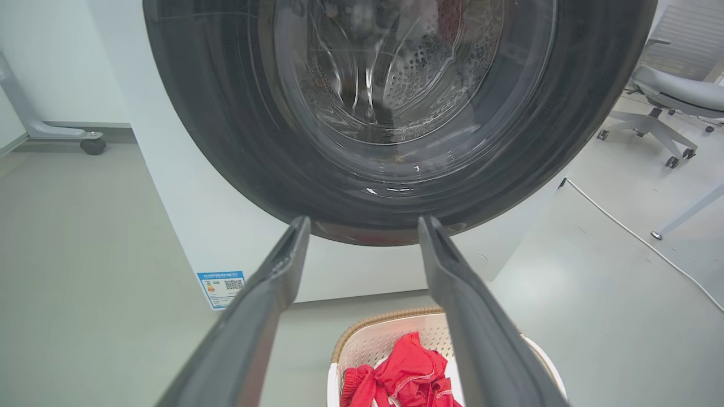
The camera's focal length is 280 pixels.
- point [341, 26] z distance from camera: 292 millimetres
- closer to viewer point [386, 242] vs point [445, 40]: Point [445, 40]
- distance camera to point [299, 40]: 274 millimetres
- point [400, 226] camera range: 413 millimetres
